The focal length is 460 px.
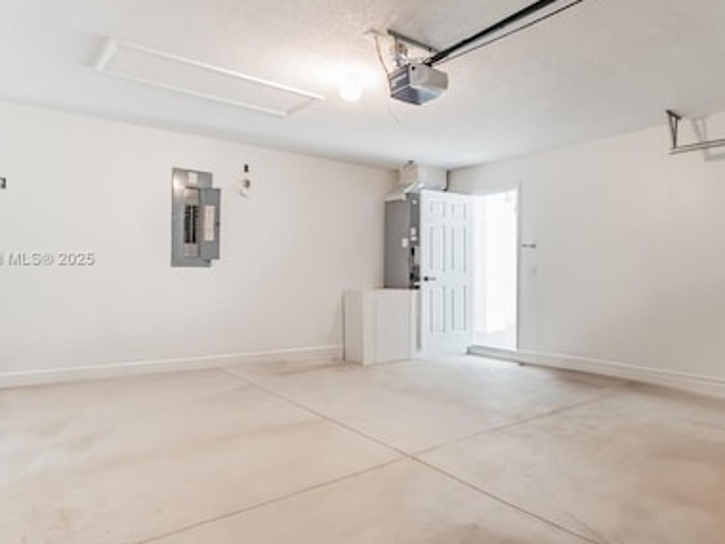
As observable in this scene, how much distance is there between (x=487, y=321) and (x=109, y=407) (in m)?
5.48

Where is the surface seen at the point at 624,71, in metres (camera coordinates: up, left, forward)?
(1.48, -1.94, 3.01)

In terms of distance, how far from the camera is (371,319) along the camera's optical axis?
5.82 metres

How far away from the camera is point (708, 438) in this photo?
271 centimetres

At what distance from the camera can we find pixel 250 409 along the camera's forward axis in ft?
13.0

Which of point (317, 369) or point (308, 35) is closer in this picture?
point (308, 35)

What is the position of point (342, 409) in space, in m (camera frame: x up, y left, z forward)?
(-1.09, 0.10, 3.83)

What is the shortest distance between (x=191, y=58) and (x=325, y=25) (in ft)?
3.88

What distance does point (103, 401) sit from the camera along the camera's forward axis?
4347 mm

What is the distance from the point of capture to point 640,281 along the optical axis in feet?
14.0

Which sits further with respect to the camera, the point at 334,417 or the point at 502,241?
the point at 502,241

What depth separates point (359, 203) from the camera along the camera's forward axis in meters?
6.61

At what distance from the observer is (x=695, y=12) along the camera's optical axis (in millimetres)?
2205

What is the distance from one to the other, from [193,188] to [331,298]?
82.8 inches

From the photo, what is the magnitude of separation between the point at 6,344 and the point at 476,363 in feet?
15.1

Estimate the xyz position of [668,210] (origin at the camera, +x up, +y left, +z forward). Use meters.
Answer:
(0.61, -3.06, 4.02)

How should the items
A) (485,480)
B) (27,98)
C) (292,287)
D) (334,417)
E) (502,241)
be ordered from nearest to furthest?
1. (485,480)
2. (334,417)
3. (27,98)
4. (292,287)
5. (502,241)

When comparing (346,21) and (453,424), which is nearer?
(346,21)

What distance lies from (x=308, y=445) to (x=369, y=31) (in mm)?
2573

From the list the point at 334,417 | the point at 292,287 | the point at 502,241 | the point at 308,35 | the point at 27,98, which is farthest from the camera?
the point at 502,241

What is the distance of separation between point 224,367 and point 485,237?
4404 mm

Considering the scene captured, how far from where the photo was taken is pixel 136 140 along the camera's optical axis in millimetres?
5358

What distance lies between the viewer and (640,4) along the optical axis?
2.21 metres
